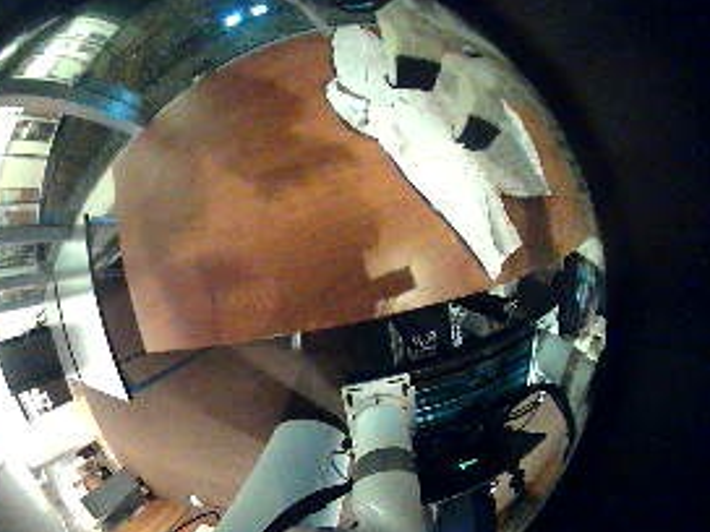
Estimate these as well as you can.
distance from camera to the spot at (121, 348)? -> 0.849 metres
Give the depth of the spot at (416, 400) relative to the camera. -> 0.345 metres
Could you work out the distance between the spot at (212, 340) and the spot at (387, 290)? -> 0.314 metres
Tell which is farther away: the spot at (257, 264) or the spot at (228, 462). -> The spot at (228, 462)
